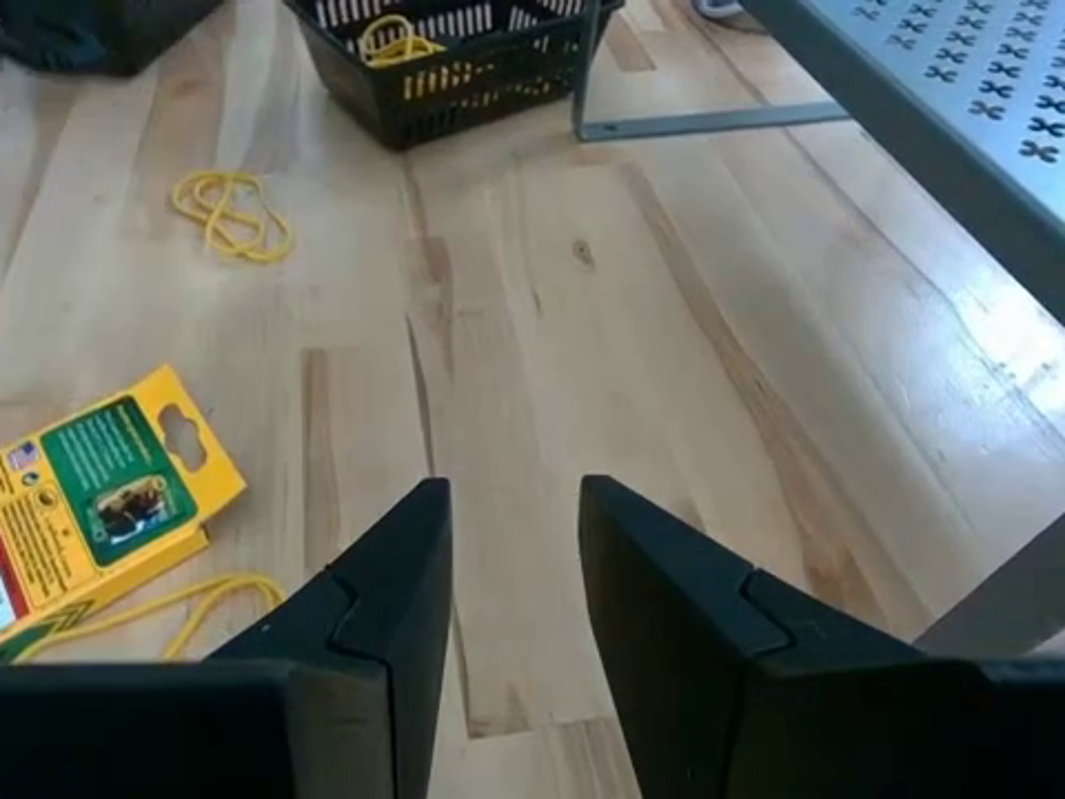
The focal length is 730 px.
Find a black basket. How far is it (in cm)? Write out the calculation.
Location: (502, 69)
Opposite edges: (320, 74), (575, 74)
Size in the image = 575 − 320 = 255 px
Actual size ≈ 14.1 cm
Depth = focal length × actual size ÷ size in the image = 730 × 14.1 ÷ 255 = 40.4 cm
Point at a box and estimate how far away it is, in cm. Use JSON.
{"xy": [1, 553], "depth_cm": 22.0}
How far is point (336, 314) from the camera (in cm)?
30.4
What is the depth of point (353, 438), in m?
0.262
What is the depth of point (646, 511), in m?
0.092
